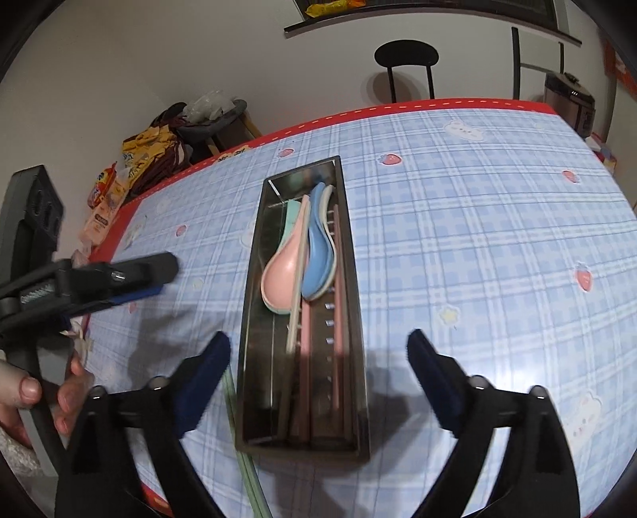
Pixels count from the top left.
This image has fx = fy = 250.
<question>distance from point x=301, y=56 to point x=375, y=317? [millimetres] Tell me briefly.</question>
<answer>The distance from point x=301, y=56 to point x=375, y=317 is 1123mm.</answer>
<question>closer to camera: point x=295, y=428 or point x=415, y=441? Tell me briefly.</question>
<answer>In the comparison between point x=295, y=428 and point x=415, y=441, the closer to the camera is point x=415, y=441.</answer>
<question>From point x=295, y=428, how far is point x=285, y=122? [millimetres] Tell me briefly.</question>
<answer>From point x=295, y=428 to point x=285, y=122 it is 1256mm.</answer>
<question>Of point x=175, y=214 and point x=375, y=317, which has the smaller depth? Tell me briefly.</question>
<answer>Out of point x=175, y=214 and point x=375, y=317, closest to the camera is point x=375, y=317.</answer>
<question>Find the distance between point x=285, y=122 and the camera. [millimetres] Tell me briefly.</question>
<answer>Point x=285, y=122 has a depth from the camera of 1080mm.</answer>
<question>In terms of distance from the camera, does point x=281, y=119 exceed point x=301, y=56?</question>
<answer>Yes</answer>
